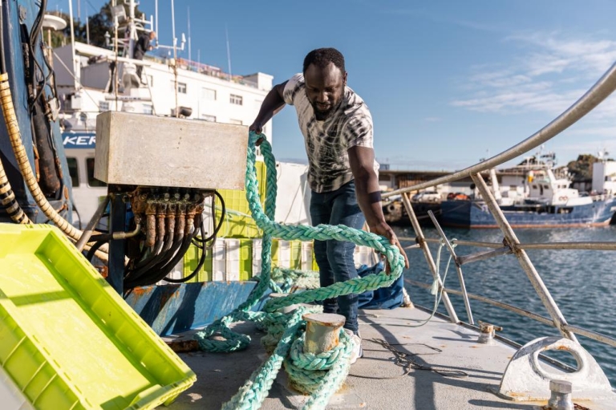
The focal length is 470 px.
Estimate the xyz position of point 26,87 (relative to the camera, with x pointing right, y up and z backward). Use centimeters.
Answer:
(-195, 82, -324)

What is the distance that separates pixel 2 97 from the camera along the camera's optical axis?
2.46m

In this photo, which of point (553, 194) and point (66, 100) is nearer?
point (66, 100)

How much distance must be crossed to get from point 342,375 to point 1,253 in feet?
4.66

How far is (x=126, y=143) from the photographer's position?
6.40ft

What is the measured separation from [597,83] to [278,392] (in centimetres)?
182

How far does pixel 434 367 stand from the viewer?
2537 mm

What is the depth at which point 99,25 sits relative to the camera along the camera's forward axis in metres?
35.6

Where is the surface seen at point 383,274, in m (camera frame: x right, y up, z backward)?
(0.34, -0.31, -2.12)

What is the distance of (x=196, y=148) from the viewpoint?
203 cm

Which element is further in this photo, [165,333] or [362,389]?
[165,333]

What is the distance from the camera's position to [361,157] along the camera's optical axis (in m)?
2.34

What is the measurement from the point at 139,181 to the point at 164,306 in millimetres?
1206

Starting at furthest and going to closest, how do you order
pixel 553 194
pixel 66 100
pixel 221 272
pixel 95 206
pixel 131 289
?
pixel 553 194, pixel 66 100, pixel 95 206, pixel 221 272, pixel 131 289

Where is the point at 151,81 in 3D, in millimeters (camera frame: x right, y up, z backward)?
(-7490, 5900, -22406)

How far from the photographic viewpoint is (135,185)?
216 cm

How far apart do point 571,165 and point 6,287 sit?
73.8 meters

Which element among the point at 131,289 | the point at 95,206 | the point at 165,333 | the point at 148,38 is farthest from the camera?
the point at 148,38

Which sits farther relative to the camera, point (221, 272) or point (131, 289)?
point (221, 272)

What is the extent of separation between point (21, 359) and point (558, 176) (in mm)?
47167

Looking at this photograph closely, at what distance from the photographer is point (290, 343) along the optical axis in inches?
86.0

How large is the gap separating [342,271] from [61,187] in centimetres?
257

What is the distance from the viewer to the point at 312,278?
4691 millimetres
